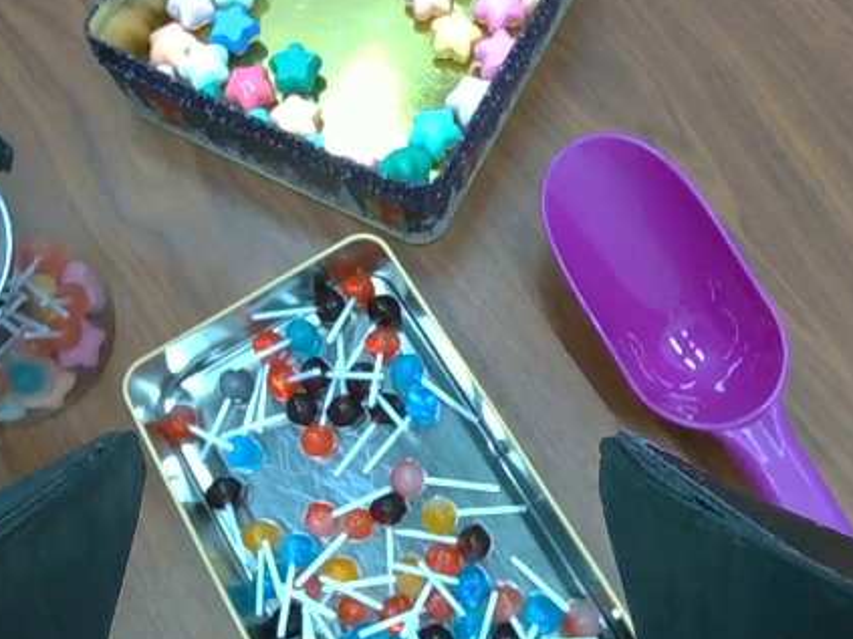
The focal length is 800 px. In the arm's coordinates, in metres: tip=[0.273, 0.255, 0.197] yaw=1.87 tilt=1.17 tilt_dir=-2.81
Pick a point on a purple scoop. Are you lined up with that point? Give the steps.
Purple scoop: at (670, 301)
Where the gripper would land, going straight down: (400, 525)
Gap right in the image ≈ 0.111 m
Gap up in the image ≈ 0.087 m
Image right, in the arm's axes = (cos(yaw), sin(yaw)) = (cos(1.87), sin(1.87)) = (-0.295, 0.956)
Image up, in the arm's axes = (-sin(yaw), cos(yaw)) = (-0.956, -0.295)
Move = gap right × image right + gap up × image up = 0.111 × (-0.295, 0.956) + 0.087 × (-0.956, -0.295) = (-0.116, 0.080) m
Goal = tip + move = (0.273, 0.255) + (-0.116, 0.080) = (0.157, 0.335) m
Distance to move = √((-0.116)² + 0.080²) = 0.141 m
Lined up (within 0.02 m)? 0.141 ≥ 0.02, so no
